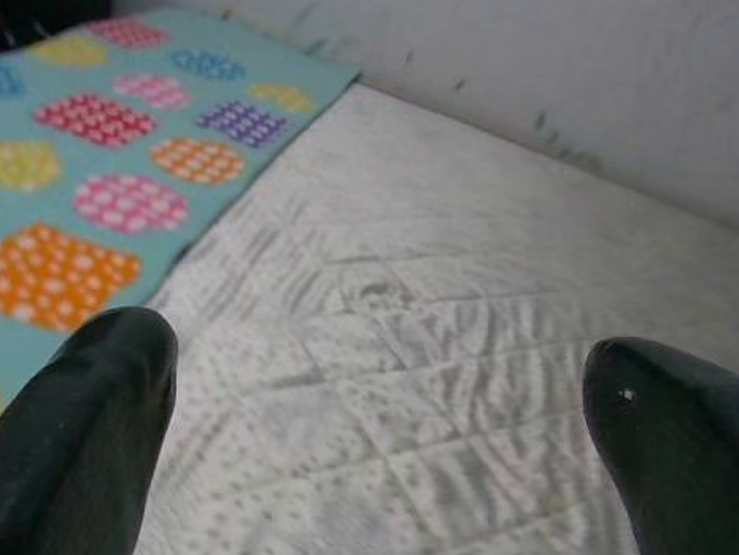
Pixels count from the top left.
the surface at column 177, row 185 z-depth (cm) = 78.6
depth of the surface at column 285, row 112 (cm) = 106.5
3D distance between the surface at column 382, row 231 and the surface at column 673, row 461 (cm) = 78.4
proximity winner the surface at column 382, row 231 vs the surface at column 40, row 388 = surface at column 40, row 388
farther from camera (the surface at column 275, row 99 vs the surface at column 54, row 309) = surface at column 275, row 99
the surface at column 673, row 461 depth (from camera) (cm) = 7.8
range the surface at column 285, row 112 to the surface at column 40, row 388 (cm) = 103.8
